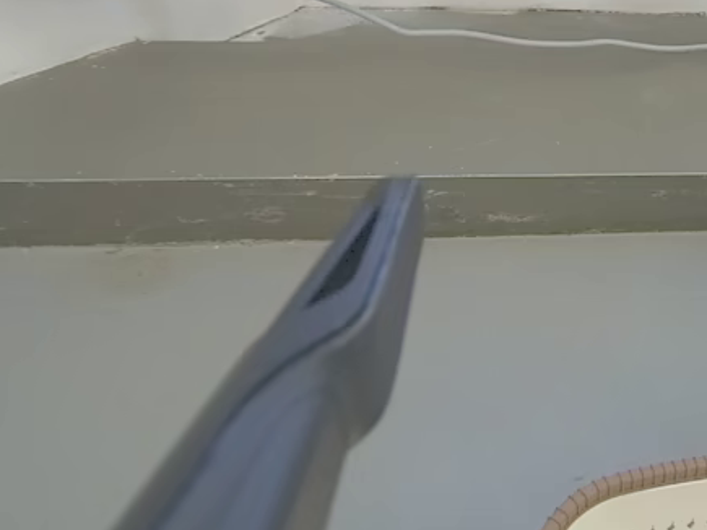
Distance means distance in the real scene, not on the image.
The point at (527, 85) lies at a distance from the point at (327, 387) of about 0.761 m.
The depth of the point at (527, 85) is 0.800 m.
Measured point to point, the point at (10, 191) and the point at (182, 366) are 0.221 m apart.
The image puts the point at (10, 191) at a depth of 0.749 m.
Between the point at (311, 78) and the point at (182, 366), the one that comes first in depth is the point at (182, 366).
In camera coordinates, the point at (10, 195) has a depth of 0.752 m.
